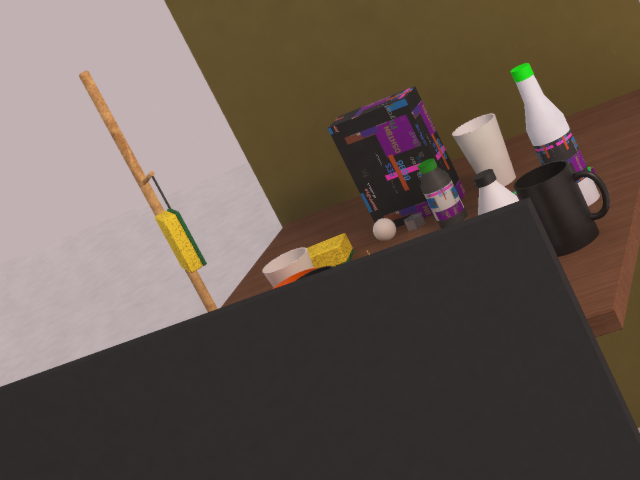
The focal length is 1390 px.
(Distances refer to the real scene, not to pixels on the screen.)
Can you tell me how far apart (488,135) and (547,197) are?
0.445m

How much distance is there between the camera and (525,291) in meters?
1.537

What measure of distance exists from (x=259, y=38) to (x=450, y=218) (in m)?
0.634

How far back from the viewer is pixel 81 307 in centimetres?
607.0

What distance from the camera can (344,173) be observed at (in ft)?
9.118

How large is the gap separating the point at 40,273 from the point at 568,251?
5545 mm

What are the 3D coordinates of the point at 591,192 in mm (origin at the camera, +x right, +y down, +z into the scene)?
(408, -71, 2090)

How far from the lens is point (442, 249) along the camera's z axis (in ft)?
5.069

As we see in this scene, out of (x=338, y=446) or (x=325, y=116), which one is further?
(x=325, y=116)

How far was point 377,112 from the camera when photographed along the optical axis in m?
2.377

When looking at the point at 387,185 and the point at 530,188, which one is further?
the point at 387,185

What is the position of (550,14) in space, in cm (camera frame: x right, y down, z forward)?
(41.9, -41.0, 253.2)

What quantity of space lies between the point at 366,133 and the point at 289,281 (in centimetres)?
35.3

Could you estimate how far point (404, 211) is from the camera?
2.441 m

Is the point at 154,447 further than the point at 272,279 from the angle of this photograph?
No

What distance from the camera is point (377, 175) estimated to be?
95.62 inches

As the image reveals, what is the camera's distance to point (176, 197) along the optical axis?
733.8 cm
